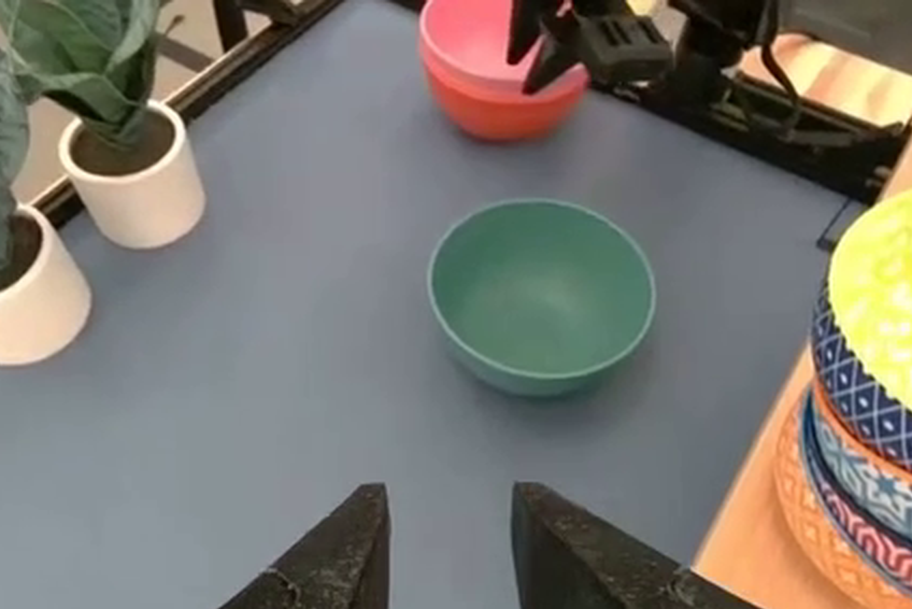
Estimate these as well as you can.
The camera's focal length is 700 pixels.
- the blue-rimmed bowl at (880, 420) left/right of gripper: Right
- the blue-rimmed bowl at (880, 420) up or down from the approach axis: Down
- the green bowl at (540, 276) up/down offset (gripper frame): Down 0.041m
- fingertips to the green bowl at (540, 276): 0.444m
